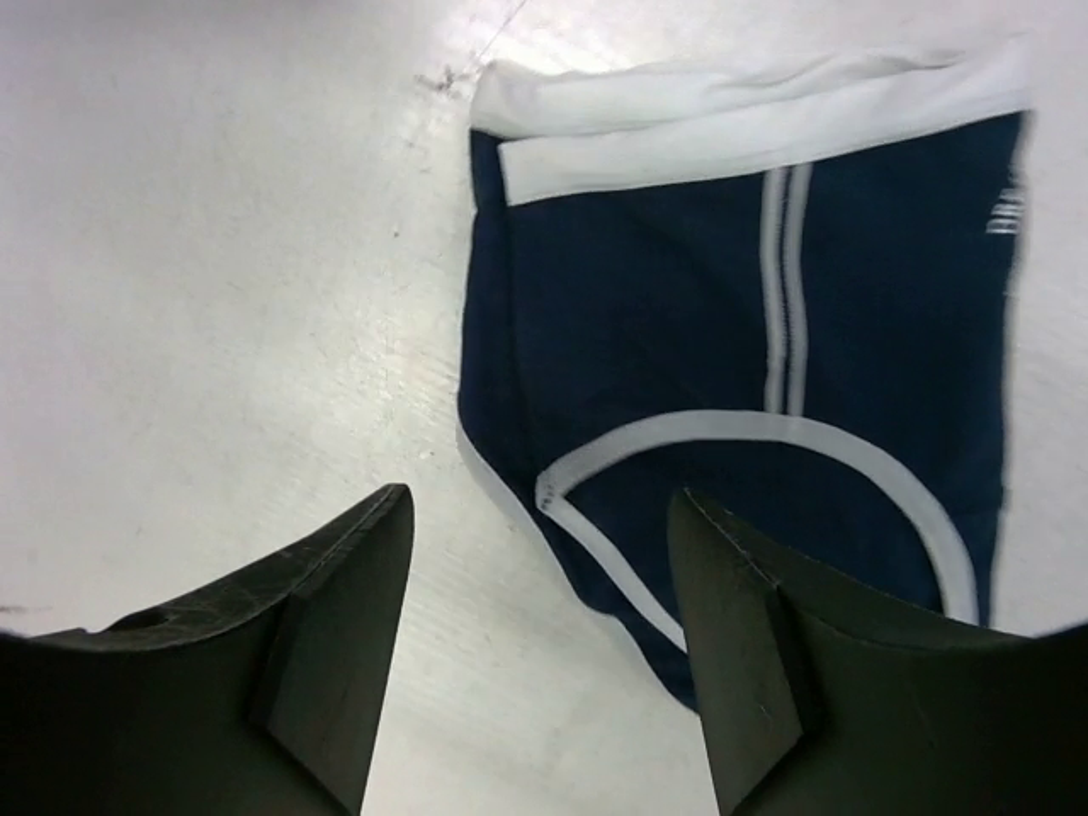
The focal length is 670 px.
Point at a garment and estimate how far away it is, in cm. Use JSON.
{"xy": [738, 272], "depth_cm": 19.1}
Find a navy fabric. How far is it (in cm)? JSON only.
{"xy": [614, 306], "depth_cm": 19.6}
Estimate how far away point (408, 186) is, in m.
0.201
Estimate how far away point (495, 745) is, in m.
0.253
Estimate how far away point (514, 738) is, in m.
0.251
